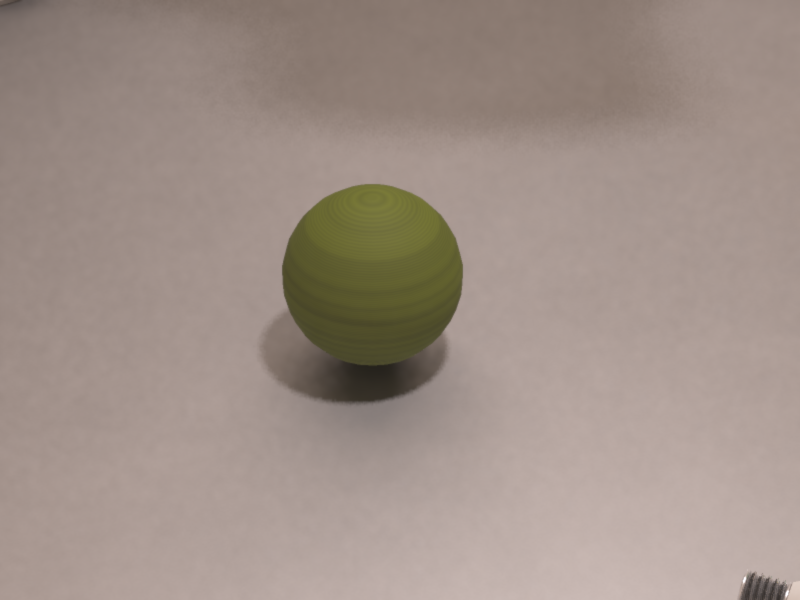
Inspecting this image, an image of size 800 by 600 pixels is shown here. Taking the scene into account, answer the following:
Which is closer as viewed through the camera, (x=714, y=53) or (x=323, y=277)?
(x=323, y=277)

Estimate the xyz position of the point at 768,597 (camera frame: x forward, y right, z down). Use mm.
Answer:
(410, 94, 76)

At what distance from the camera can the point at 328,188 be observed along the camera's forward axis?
0.600 metres

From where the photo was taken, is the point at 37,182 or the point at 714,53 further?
the point at 714,53

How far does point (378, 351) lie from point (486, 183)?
0.136m

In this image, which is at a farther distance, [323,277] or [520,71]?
[520,71]

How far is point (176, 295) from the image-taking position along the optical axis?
0.543 m

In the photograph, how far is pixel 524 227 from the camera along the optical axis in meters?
0.579

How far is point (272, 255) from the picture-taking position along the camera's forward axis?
56.3cm

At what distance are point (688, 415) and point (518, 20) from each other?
0.277 m

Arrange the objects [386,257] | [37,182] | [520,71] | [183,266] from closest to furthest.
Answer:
[386,257] < [183,266] < [37,182] < [520,71]

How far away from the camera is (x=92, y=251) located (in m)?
0.565

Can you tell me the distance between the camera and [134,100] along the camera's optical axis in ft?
2.148

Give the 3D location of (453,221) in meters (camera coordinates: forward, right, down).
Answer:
(0.582, 0.019, -0.028)

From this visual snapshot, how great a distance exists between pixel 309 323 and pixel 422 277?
0.125ft

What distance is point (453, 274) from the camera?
0.490 m

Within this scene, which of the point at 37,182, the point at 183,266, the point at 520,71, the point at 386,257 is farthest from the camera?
the point at 520,71

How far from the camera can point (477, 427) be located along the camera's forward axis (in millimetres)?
488

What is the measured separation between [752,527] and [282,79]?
306mm

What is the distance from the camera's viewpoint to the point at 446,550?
445 mm

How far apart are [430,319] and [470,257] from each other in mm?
81

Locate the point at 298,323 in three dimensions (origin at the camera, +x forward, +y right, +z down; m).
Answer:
(0.497, -0.031, 0.007)

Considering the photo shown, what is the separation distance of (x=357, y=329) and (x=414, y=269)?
2.5cm
